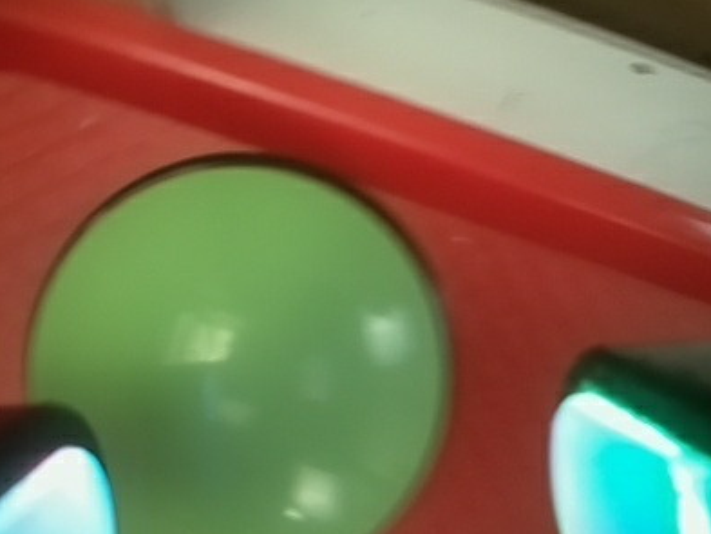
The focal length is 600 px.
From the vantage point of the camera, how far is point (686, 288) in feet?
0.475

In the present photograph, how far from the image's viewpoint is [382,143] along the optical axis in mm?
123

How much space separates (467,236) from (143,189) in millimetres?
75

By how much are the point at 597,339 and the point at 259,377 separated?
3.40 inches

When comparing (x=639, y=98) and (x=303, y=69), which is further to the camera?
(x=639, y=98)

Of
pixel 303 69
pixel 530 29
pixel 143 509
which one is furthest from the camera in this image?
pixel 530 29

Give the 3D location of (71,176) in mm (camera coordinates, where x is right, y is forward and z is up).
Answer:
(-63, 129, 20)

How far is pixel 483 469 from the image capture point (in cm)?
13.7

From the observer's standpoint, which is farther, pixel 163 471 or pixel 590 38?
pixel 590 38

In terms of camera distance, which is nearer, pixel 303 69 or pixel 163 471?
pixel 163 471

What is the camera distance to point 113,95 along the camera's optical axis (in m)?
0.127

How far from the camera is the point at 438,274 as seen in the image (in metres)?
0.139

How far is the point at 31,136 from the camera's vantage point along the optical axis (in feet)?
0.419

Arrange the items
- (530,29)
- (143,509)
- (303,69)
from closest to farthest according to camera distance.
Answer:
(143,509) → (303,69) → (530,29)

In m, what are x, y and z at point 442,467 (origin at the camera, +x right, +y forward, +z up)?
(0.019, 0.136, -0.045)

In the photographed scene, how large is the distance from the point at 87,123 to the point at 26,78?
1.7 cm

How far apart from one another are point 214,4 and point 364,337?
92 millimetres

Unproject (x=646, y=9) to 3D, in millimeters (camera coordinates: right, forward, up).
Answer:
(78, 154, 69)

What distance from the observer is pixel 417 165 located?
0.415 feet

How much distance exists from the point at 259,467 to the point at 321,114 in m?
0.068

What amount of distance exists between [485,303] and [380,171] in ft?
0.130

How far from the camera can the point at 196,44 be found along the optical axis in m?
0.117

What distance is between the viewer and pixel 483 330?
0.140 metres
